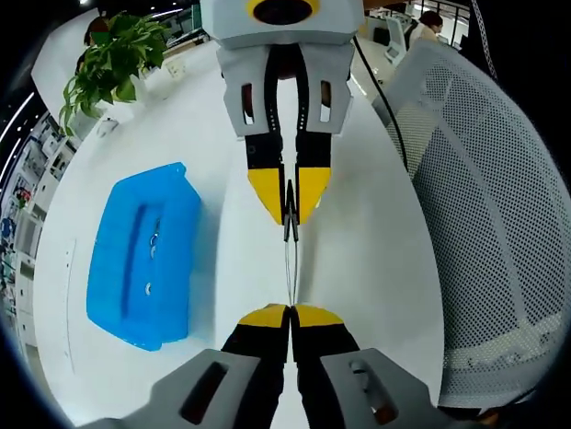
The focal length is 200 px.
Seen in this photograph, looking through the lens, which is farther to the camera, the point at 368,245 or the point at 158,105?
the point at 158,105

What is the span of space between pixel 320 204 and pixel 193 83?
520 mm

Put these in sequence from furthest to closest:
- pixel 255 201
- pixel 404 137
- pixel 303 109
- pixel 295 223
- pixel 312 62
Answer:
1. pixel 404 137
2. pixel 255 201
3. pixel 295 223
4. pixel 303 109
5. pixel 312 62

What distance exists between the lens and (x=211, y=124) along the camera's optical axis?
0.278m

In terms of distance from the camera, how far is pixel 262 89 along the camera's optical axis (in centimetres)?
10.0

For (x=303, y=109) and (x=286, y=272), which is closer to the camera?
(x=303, y=109)

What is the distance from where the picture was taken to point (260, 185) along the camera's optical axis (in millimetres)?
126

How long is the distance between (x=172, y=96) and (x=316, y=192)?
0.529m

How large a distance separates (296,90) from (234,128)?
10.22 inches

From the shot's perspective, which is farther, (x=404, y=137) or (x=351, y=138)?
(x=404, y=137)

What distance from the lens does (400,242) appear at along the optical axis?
0.158 m

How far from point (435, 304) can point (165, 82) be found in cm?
91.0

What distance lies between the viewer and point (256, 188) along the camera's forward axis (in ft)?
0.417

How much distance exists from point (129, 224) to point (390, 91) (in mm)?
420

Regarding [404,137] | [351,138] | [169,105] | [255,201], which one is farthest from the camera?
[169,105]

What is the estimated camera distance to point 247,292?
0.505 feet

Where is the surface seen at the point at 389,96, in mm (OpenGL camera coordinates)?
(163, 189, -235)

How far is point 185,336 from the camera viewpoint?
0.133m

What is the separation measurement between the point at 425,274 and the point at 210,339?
0.203m

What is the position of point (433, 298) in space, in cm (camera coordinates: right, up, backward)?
(13.5, -7.7, -12.7)

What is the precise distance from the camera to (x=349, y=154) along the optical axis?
0.213 metres

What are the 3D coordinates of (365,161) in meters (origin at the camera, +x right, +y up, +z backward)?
(0.092, 0.061, -0.206)

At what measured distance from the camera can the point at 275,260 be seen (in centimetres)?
16.5
